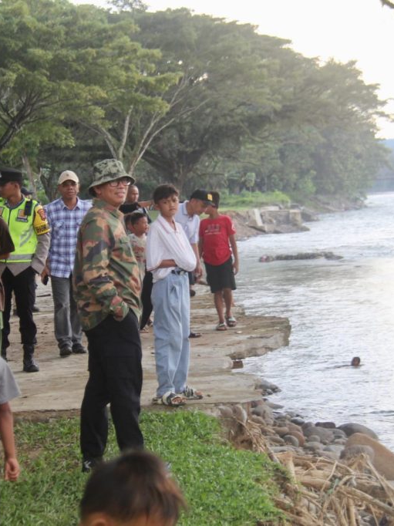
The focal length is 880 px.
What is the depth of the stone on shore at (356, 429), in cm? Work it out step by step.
Opposite edges: (337, 428), (374, 431)
True size: about 35.9 cm
Apparent size = sqrt((374 - 337)^2 + (431 - 428)^2) = 37 px
Depth = focal length * true size / apparent size = 880 * 35.9 / 37 = 853.8 cm
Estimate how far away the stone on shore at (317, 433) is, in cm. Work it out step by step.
Opposite edges: (302, 430), (334, 437)
True size: about 30.6 cm
Apparent size = sqrt((334 - 302)^2 + (437 - 430)^2) = 33 px
Depth = focal length * true size / apparent size = 880 * 30.6 / 33 = 816.0 cm
